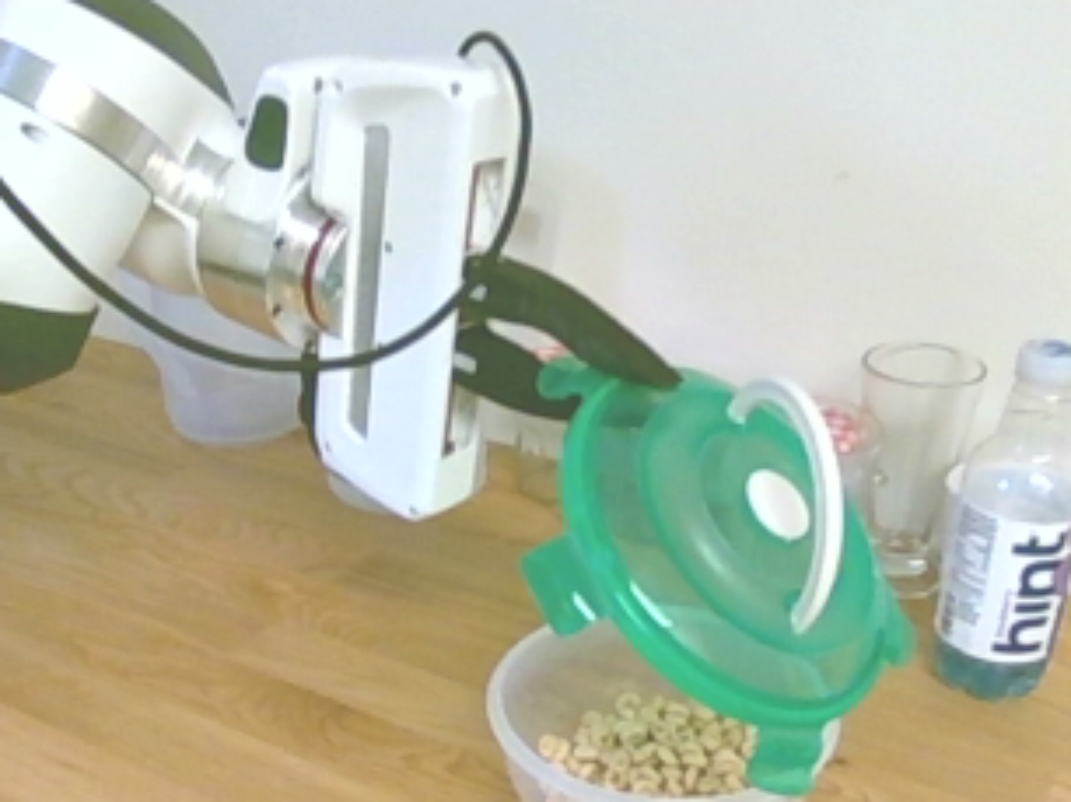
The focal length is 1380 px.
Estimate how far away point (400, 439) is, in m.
0.624
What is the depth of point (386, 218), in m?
0.580
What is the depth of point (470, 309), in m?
0.580
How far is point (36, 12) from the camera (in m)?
0.555
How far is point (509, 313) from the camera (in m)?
0.568
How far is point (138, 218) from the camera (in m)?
0.599
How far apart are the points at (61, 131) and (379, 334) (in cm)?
15.3
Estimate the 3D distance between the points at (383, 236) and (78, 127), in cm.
13.0
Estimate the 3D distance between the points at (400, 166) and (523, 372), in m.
0.098
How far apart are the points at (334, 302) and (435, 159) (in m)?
0.091
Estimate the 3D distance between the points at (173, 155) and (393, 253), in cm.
11.0
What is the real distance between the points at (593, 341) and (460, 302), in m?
0.068
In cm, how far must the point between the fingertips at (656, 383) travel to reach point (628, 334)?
2.4
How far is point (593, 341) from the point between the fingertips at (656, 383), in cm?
3.0
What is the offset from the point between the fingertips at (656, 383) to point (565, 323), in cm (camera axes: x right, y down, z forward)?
-3.6, -2.4, 0.2
